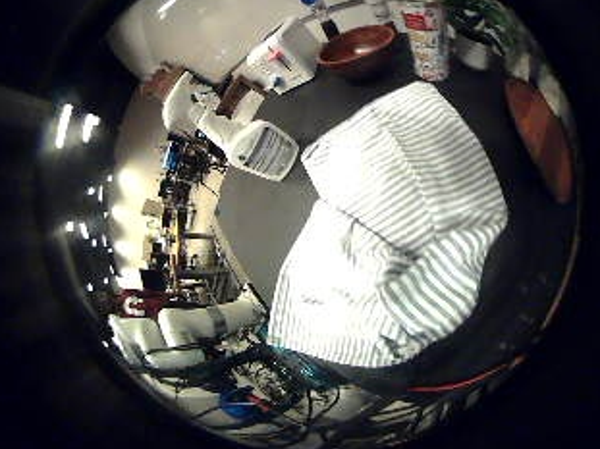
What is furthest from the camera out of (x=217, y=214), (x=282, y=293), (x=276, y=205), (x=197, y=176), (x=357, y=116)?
(x=197, y=176)

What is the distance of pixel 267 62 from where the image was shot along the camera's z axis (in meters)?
0.246

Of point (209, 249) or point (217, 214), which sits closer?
point (217, 214)

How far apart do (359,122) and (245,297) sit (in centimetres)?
63.0

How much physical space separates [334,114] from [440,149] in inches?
9.09

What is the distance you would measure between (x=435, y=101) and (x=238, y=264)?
225.6 cm

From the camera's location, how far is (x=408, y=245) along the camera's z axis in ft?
0.533

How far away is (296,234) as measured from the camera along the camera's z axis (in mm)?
300

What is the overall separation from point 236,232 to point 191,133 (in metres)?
4.355

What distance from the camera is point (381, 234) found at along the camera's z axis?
0.189 m

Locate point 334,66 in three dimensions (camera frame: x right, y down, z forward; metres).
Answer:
(0.057, -0.294, 0.162)

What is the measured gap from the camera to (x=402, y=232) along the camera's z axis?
0.551ft

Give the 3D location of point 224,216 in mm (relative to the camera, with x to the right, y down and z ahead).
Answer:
(-288, -19, 531)

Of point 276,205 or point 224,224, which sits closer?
point 276,205

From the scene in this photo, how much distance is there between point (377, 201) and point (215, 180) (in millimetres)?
3415

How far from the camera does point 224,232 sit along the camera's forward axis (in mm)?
518

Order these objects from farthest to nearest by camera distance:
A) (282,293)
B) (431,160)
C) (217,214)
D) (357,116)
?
(217,214)
(282,293)
(357,116)
(431,160)

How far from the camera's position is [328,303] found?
8.93 inches

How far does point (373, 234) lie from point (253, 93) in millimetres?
1233

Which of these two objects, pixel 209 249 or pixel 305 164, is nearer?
pixel 305 164

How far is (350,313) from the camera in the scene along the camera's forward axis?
7.74 inches

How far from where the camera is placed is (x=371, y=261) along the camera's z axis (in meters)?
0.186

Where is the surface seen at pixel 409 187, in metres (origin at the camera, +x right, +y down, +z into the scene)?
(0.149, -0.043, 0.157)
